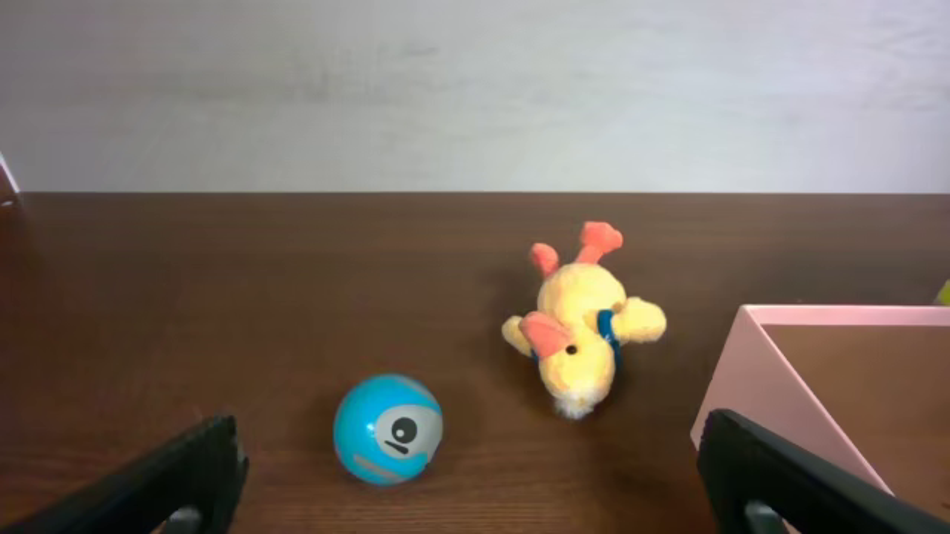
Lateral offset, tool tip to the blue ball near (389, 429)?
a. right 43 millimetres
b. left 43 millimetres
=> b.
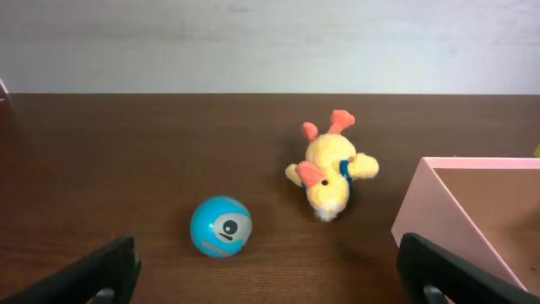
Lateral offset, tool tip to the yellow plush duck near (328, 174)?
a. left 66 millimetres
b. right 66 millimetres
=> b.
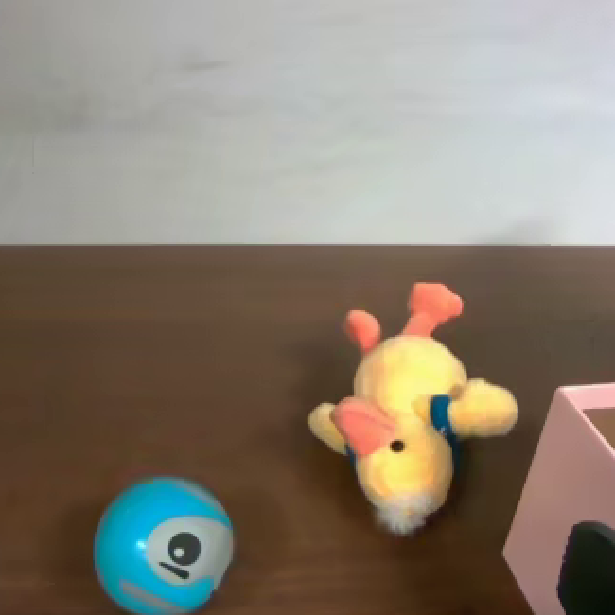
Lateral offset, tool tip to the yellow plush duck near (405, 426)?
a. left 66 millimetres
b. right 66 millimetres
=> b.
